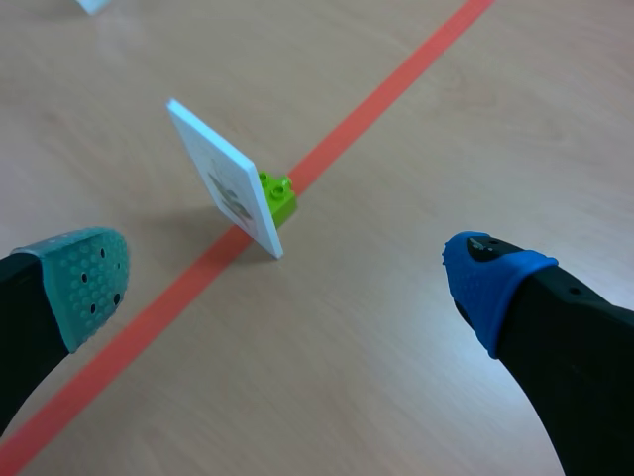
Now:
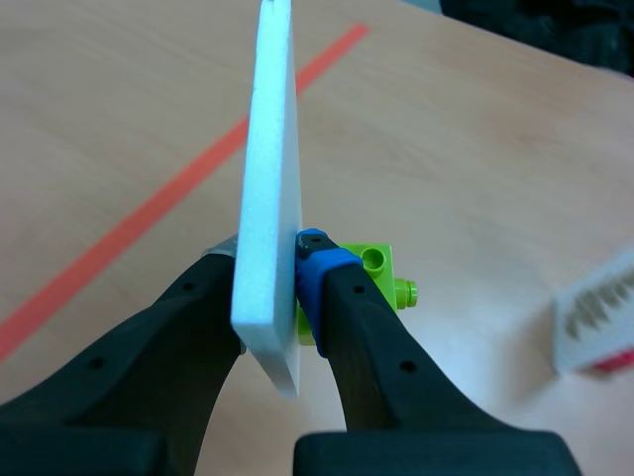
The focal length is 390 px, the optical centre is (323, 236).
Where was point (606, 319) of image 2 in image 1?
out of view
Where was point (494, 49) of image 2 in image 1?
out of view
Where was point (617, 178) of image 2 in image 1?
out of view
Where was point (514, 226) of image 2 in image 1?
out of view
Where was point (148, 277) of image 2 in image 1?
[285, 259]
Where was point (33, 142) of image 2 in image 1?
hidden
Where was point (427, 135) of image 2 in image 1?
[600, 106]
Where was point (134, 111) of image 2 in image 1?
[268, 76]
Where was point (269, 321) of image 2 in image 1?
moved
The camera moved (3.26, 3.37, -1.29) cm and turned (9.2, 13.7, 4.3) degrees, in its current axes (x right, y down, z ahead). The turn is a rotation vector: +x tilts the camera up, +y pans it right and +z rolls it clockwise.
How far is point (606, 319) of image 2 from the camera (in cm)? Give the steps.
Same point in image 1: out of view, so can't triangulate
Depth ≈ 20.8 cm
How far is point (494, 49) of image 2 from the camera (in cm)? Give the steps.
Same point in image 1: out of view, so can't triangulate
Depth ≈ 47.1 cm
